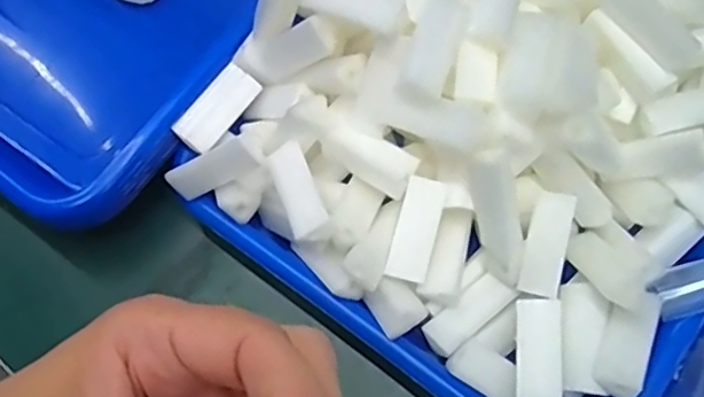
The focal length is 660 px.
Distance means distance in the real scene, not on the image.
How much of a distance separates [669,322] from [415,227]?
0.116 meters

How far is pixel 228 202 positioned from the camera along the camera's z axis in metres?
0.309

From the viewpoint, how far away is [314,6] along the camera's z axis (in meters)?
0.290

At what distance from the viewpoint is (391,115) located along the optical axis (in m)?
0.284

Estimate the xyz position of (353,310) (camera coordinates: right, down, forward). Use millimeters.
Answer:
(1, 50, 294)

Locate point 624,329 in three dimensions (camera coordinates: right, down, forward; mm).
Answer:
(115, 55, 277)

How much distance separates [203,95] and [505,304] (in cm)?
17.6

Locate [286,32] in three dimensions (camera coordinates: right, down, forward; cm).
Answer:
(-3.0, -7.6, 30.2)

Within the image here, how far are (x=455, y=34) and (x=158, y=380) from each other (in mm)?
177

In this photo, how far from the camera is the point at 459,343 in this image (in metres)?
0.293

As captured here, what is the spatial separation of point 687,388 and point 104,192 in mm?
279

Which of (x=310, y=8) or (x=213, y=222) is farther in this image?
(x=213, y=222)

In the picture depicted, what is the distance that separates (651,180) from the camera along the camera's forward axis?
0.300 meters

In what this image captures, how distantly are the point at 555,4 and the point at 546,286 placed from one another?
124mm

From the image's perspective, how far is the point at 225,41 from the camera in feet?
1.086

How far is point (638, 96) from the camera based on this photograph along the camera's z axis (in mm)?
298

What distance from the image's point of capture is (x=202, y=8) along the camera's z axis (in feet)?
1.342

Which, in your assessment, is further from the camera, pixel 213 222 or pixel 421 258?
pixel 213 222

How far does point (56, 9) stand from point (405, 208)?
250 mm

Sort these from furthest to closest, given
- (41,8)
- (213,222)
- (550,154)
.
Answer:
(41,8)
(213,222)
(550,154)

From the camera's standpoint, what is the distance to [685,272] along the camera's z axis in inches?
11.30

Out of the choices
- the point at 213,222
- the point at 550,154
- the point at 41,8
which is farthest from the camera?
the point at 41,8

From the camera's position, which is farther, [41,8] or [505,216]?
[41,8]
